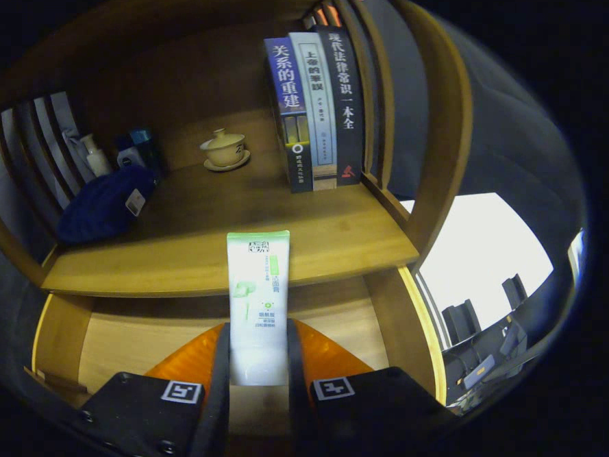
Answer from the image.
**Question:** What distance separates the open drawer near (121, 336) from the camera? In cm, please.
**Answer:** 23.2

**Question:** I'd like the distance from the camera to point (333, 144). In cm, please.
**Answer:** 26.4

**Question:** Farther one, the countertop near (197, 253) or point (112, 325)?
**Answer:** point (112, 325)

